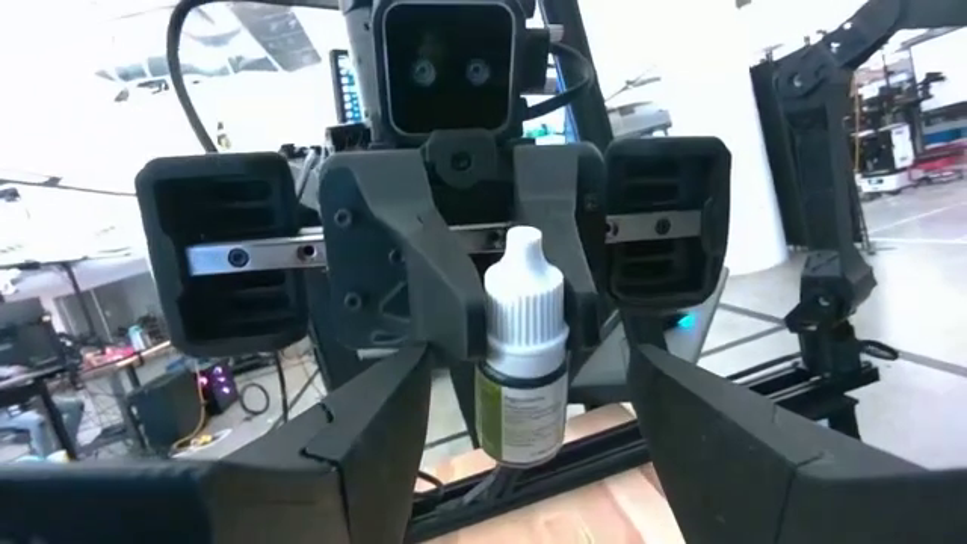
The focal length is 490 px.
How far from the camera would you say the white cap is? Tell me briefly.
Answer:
Looks like 3.3 in.
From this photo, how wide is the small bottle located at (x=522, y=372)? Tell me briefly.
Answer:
About 0.5 in across.
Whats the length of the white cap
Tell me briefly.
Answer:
Probably 0.9 in.
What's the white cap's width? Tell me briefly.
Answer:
About 0.5 in across.
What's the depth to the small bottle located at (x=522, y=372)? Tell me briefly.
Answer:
I'd estimate 3.4 in.
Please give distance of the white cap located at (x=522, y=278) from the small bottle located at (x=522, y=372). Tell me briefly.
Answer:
They're about 0.7 in apart.
